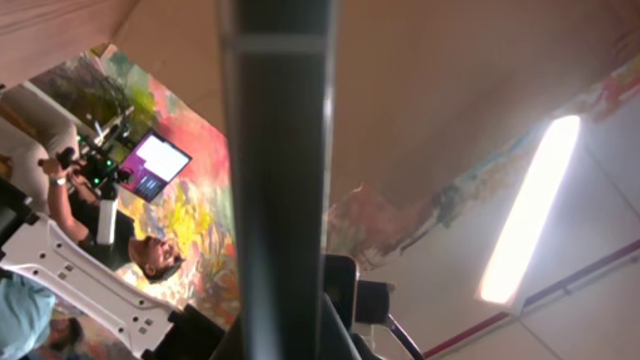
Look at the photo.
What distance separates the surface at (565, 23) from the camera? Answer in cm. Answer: Around 81.3cm.
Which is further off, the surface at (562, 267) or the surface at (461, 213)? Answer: The surface at (461, 213) sits farther back.
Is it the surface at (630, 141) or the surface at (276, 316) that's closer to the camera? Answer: That would be the surface at (276, 316).
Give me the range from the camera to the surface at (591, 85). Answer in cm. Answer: Maybe 87.4cm.
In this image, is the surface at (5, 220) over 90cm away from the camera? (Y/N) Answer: N
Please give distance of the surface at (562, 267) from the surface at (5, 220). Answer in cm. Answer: Looks like 256.6cm.
